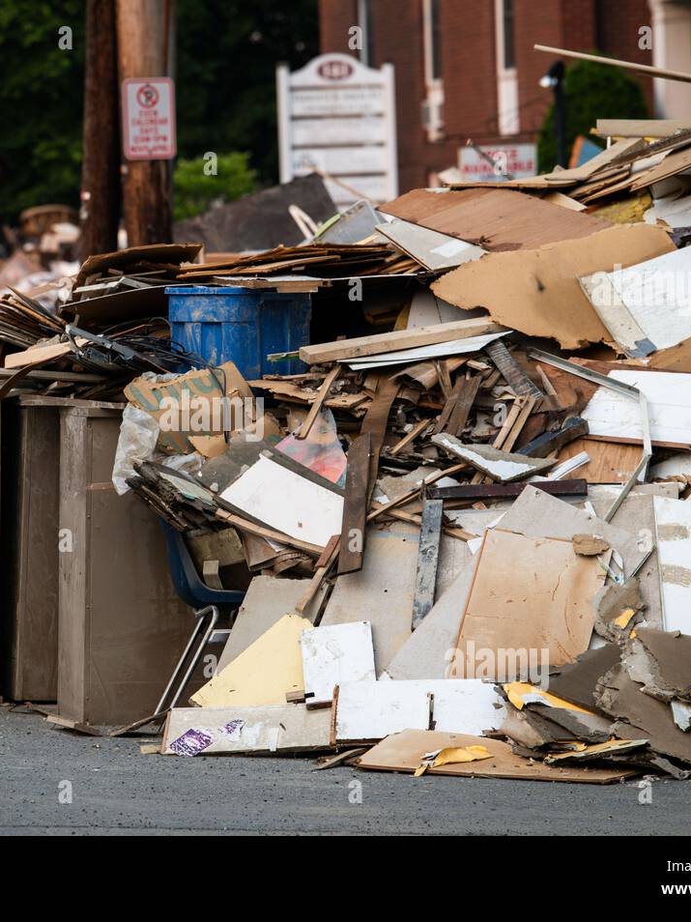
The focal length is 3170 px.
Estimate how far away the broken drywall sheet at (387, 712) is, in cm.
1292.2
